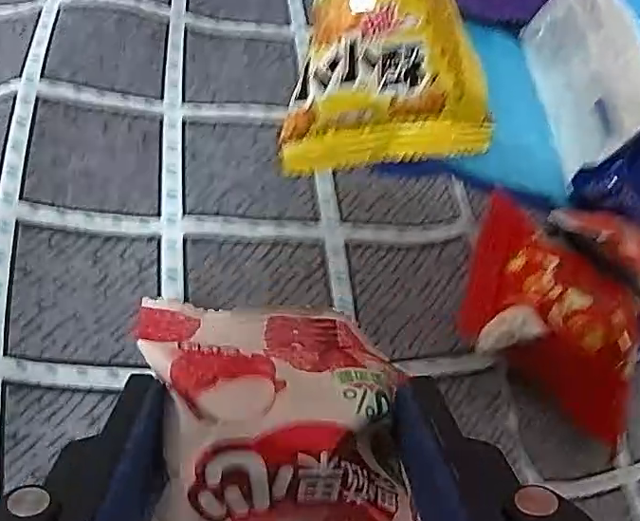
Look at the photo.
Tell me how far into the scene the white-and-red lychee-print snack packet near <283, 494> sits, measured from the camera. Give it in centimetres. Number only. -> 10.1
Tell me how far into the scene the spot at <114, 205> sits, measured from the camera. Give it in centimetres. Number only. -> 14.1
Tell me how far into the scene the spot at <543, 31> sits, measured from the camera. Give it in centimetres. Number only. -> 21.3
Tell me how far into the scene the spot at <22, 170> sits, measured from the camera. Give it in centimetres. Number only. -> 13.5
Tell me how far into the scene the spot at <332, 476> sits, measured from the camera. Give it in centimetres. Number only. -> 10.4
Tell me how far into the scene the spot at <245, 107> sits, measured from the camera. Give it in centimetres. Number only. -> 16.8
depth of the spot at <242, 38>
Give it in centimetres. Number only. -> 18.1
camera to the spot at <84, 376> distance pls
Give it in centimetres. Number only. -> 11.9
